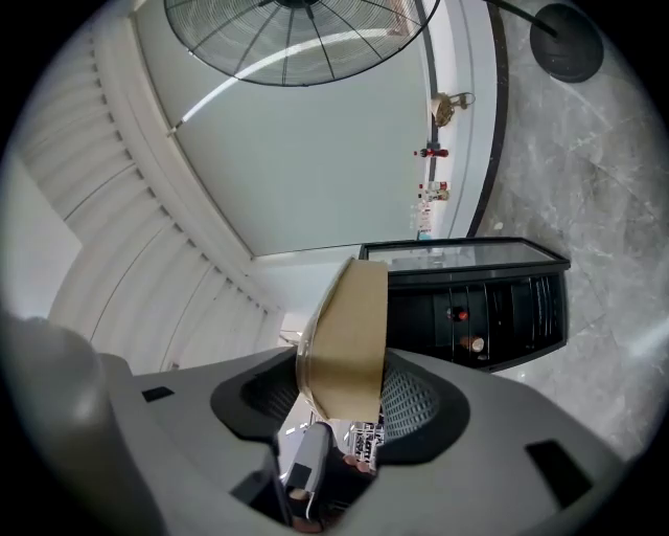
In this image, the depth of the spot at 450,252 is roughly 0.724 meters.
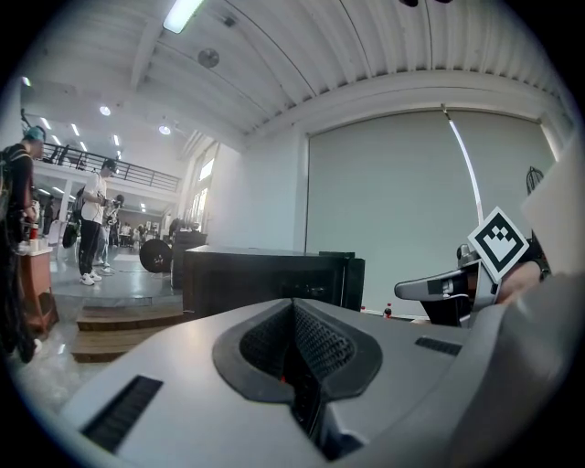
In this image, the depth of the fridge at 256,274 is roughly 0.296 meters.
